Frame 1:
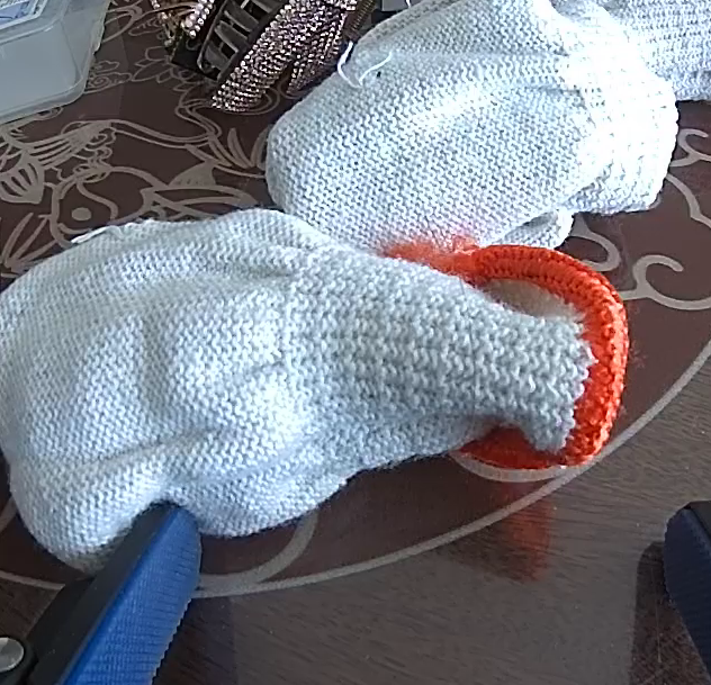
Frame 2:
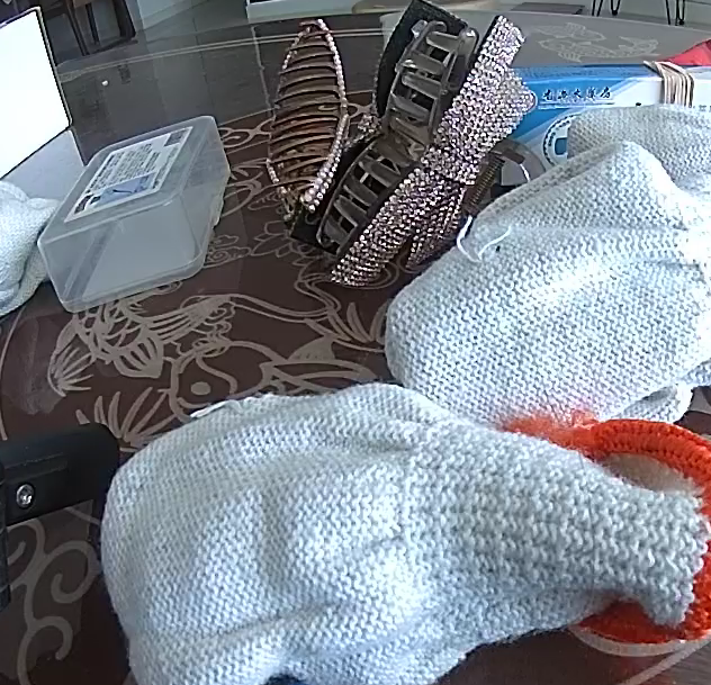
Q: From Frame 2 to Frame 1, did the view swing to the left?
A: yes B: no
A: B
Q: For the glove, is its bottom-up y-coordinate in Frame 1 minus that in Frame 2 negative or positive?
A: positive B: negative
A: A
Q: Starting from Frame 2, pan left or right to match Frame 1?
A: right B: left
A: A
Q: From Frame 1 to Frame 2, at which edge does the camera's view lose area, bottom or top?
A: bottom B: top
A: A
